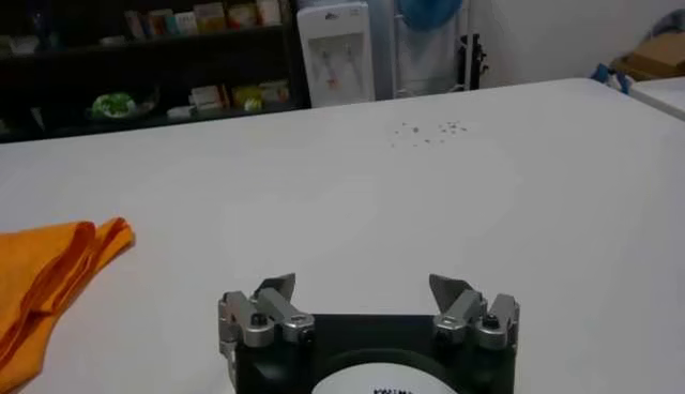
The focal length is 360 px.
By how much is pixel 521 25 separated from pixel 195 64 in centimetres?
169.1

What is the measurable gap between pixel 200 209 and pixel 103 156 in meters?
0.31

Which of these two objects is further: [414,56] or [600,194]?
[414,56]

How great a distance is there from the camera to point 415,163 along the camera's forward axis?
45.0cm

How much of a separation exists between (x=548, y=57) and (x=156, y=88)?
210.2cm

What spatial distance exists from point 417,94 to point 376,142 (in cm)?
155.1

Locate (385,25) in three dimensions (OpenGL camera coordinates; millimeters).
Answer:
(197, 879, -1768)

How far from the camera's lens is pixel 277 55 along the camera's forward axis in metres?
1.85

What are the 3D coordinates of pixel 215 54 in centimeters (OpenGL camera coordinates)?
(-68.8, 77.1, -185.4)

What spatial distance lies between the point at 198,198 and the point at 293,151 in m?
0.15

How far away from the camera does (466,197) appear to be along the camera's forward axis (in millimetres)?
374

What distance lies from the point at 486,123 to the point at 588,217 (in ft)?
0.78

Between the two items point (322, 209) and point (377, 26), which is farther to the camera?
point (377, 26)

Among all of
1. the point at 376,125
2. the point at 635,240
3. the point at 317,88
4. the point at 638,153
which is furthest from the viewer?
the point at 317,88

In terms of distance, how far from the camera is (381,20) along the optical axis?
175.6 centimetres

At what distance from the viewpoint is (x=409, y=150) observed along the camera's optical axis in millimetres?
481

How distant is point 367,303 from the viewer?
0.900 feet

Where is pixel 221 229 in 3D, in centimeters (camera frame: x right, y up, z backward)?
(-13.5, -3.1, -38.0)

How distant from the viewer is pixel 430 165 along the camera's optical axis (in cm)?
44.1

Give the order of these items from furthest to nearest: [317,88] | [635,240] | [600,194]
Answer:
[317,88] → [600,194] → [635,240]

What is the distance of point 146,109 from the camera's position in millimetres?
1843

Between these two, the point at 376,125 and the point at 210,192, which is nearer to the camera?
the point at 210,192

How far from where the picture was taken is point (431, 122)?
552 millimetres
